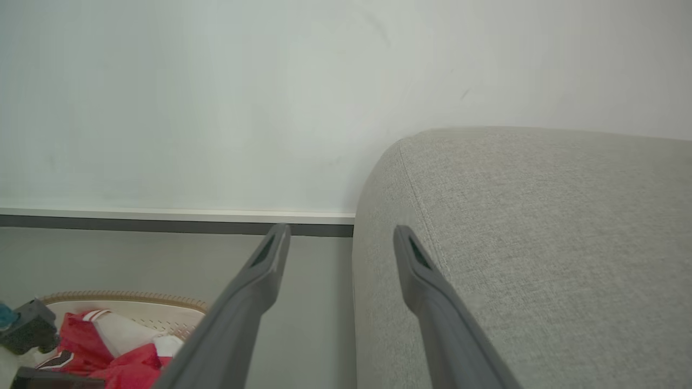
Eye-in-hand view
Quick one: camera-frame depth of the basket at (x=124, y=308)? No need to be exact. 340 millimetres.
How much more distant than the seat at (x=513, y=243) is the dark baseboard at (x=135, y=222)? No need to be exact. 432 millimetres.
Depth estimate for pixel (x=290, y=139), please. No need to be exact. 487 millimetres.
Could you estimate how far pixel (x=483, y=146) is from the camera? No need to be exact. 269 millimetres.
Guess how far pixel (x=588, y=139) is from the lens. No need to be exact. 276 millimetres.
